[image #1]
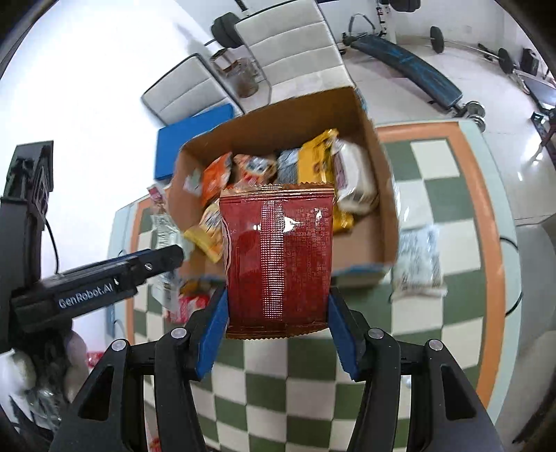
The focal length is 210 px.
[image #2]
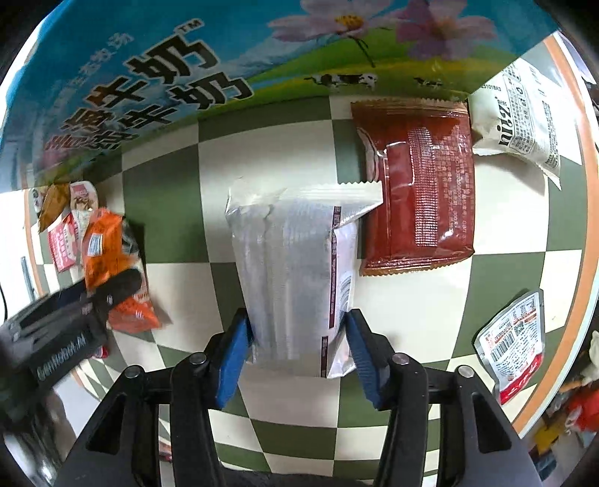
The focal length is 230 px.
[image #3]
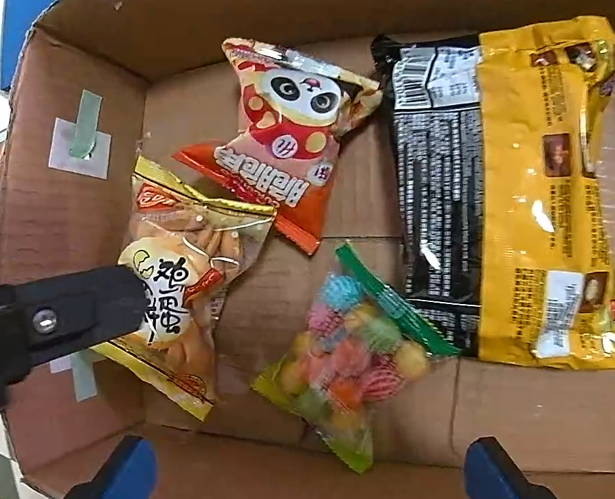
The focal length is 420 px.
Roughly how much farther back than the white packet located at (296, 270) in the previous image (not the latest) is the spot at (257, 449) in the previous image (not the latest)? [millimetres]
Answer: 87
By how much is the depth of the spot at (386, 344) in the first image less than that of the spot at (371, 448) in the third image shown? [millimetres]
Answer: 132
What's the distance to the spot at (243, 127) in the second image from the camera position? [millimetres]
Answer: 108
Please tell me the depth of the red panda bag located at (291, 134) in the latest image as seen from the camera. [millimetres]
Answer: 204
